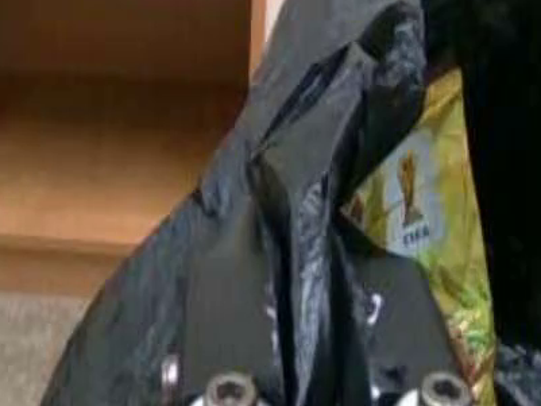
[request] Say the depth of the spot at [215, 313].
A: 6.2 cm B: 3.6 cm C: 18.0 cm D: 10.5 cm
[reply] D
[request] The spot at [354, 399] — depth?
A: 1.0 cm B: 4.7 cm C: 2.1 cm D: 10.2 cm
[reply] D
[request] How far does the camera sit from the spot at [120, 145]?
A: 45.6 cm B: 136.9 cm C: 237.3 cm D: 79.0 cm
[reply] D
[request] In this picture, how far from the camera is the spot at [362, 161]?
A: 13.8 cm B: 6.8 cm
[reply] A
